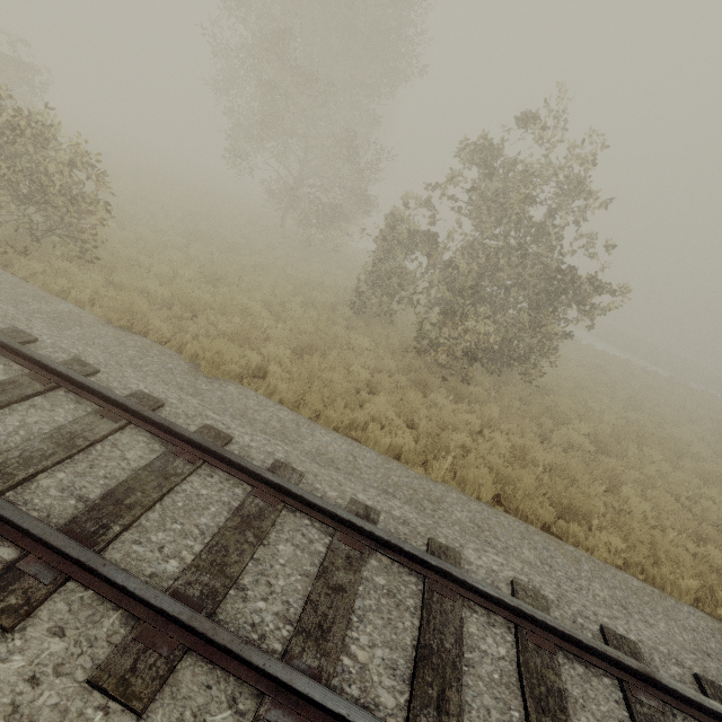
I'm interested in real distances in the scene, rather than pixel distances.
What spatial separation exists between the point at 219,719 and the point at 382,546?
1955 mm

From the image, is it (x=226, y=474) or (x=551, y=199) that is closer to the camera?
(x=226, y=474)

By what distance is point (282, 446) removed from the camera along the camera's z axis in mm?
4980

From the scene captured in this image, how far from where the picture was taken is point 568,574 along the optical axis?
4832mm

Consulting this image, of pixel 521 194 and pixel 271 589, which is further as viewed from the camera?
pixel 521 194

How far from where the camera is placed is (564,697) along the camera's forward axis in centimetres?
319

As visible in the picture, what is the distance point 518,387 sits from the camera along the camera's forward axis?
11.7 m

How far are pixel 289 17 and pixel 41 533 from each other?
20276mm

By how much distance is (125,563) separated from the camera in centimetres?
296

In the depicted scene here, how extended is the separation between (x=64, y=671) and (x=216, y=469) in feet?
6.52

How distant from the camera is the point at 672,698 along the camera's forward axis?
351 centimetres

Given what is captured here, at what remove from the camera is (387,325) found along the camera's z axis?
12.4 metres

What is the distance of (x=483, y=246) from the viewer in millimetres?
10320

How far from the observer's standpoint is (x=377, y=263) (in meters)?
11.7

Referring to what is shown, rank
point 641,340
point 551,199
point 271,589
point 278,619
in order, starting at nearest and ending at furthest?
1. point 278,619
2. point 271,589
3. point 551,199
4. point 641,340

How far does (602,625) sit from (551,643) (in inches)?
36.5

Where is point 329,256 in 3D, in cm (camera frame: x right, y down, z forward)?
(-177, -594, 2056)

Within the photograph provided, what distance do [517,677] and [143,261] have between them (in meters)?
11.9

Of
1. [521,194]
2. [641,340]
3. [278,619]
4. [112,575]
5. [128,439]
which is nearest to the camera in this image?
[112,575]

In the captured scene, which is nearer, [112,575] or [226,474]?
[112,575]

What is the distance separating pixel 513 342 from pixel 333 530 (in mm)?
8889

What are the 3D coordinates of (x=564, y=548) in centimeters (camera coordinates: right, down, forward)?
(301, 277, 533)

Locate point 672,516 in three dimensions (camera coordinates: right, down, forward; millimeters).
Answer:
(6578, 3271, 7613)
